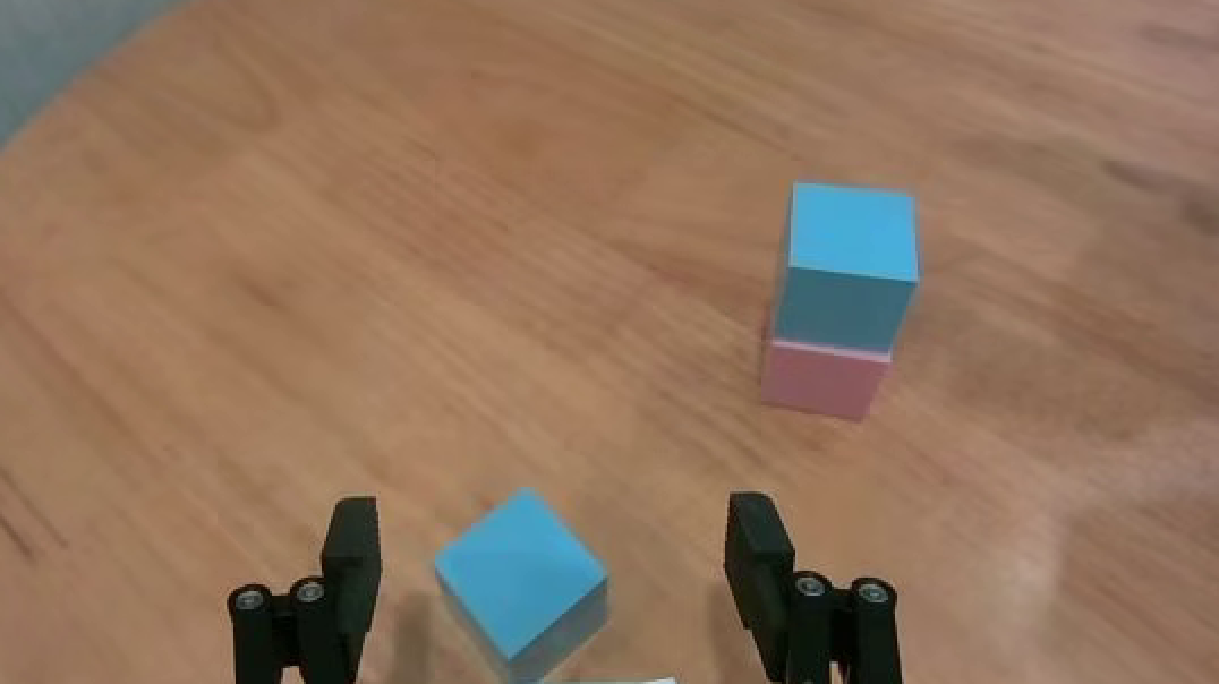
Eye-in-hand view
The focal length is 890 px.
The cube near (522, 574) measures 3.2 cm across.
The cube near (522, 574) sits 20.3 cm from the camera.
